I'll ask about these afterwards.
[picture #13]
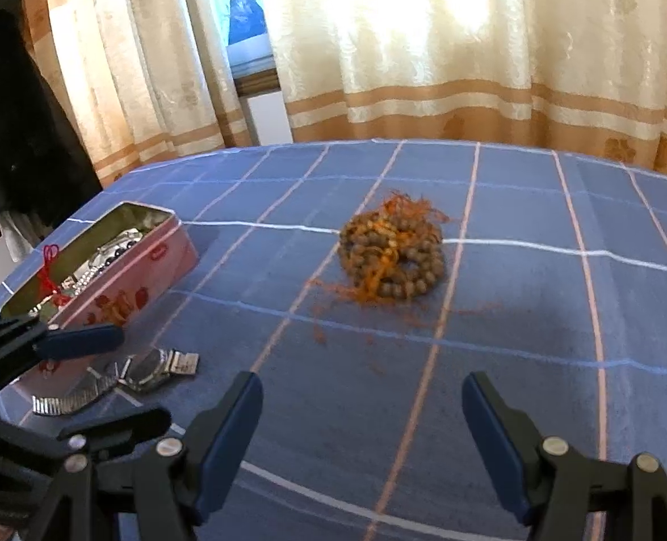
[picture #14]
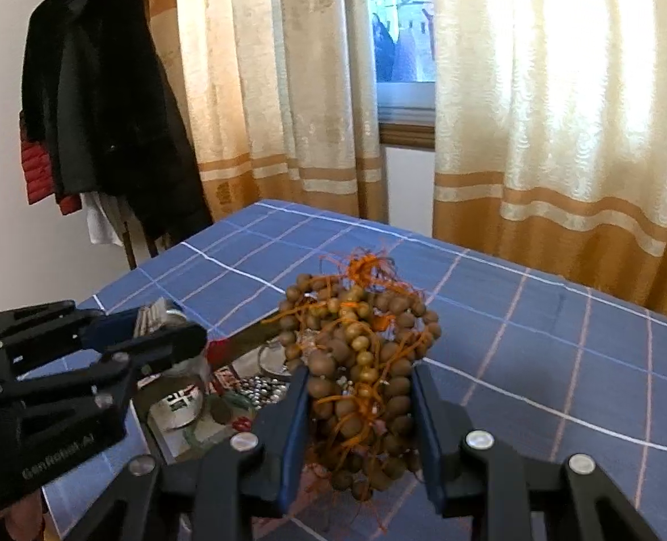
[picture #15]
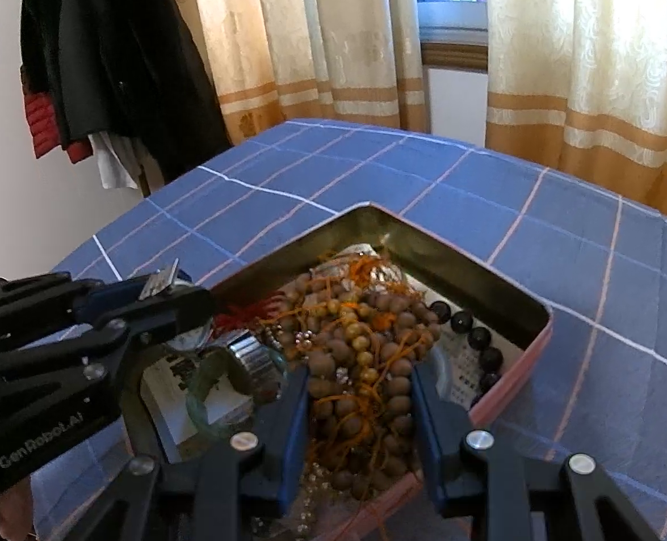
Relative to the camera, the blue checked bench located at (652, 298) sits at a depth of 17.8 centimetres.
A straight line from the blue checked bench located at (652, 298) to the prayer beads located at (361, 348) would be 23.8 centimetres long.
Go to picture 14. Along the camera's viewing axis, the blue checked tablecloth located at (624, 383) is 23.4 centimetres out.
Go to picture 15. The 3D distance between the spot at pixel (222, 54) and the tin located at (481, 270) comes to 106.2 centimetres.
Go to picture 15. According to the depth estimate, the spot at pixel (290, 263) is 22.5 centimetres from the camera.
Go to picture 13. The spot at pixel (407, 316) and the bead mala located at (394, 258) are 3.6 centimetres apart.
